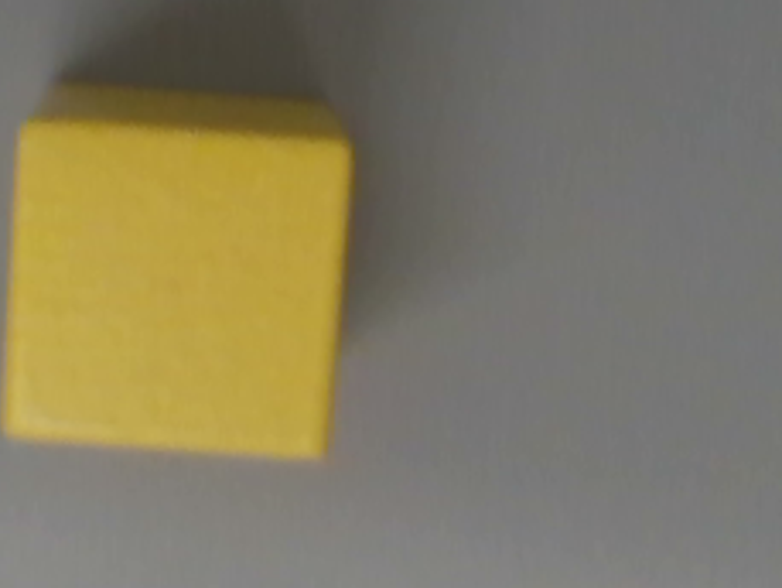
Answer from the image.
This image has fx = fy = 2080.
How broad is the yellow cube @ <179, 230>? 4.4 centimetres
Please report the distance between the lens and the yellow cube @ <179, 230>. 27.2 centimetres
